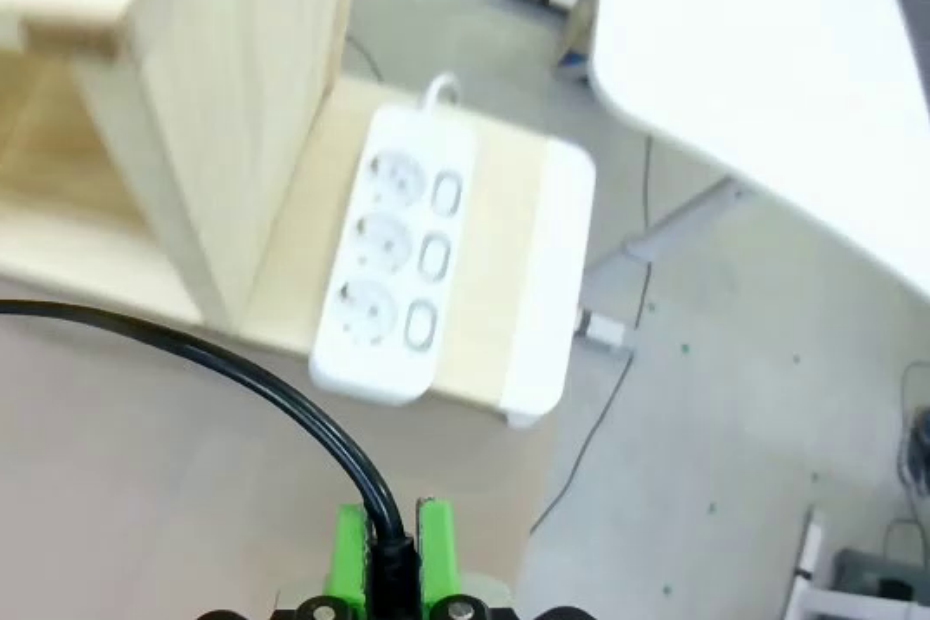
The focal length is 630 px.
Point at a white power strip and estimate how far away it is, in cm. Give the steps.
Position in the image: (383, 319)
Edges: (344, 222), (457, 249)
Size in pixels = √((457 − 344)² + (249 − 222)²) = 116 px
True size ≈ 6.8 cm
Depth = focal length × true size ÷ size in pixels = 630 × 6.8 ÷ 116 = 36.9 cm
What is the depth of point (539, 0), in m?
1.559
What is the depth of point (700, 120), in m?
0.532
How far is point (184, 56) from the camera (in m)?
0.131
